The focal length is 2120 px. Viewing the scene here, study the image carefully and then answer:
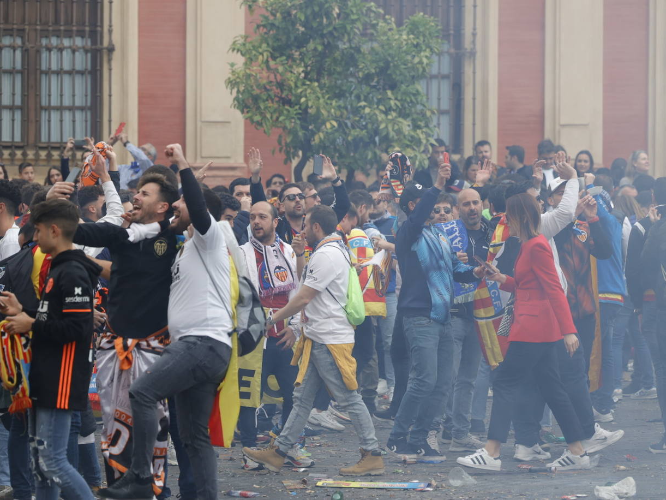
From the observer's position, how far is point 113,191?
43.8ft

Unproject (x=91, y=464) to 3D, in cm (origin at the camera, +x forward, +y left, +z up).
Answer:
(1351, 154, -137)

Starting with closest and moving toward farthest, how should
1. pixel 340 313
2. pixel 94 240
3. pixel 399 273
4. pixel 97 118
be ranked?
1. pixel 94 240
2. pixel 340 313
3. pixel 399 273
4. pixel 97 118

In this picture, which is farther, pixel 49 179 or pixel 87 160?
pixel 49 179

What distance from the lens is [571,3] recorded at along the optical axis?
35275 millimetres

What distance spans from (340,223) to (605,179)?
22.1 ft

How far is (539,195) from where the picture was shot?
20.5m

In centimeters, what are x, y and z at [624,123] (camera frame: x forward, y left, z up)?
(3599, -495, 215)

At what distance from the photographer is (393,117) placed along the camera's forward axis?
91.1 feet

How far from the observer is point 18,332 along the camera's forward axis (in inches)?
435

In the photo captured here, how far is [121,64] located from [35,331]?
23.6 m

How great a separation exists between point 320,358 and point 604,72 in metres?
21.1

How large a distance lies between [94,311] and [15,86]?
21.8 metres

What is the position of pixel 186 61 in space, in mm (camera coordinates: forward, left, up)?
(34223, 2371, 3037)

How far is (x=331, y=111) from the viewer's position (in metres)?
27.5

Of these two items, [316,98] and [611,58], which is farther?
[611,58]

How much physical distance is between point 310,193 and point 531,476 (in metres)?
4.74

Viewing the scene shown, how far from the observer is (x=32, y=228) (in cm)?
1304

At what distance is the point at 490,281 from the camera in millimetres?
17670

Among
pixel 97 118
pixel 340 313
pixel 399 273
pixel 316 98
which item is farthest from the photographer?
pixel 97 118

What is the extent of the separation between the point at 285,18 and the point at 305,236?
39.6 feet

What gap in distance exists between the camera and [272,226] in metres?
17.2
